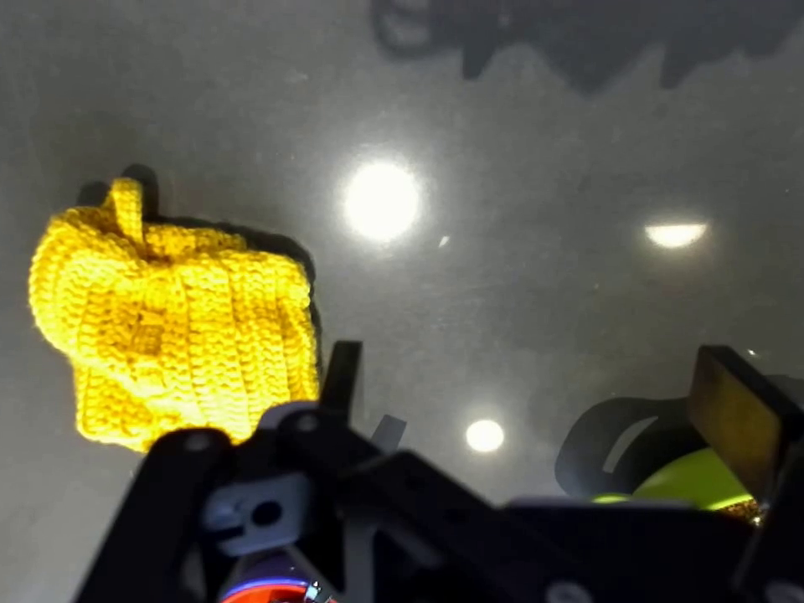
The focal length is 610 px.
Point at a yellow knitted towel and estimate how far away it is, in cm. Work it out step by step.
Pixel: (169, 308)
Opposite edges: (36, 323), (309, 297)
Apparent size = sqrt((309 - 36)^2 + (323 - 297)^2) = 274 px
Real size: about 16.1 cm
Depth = focal length * real size / apparent size = 610 * 16.1 / 274 = 35.8 cm
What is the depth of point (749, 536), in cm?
8.3
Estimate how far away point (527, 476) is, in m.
0.44
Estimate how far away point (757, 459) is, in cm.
13.2
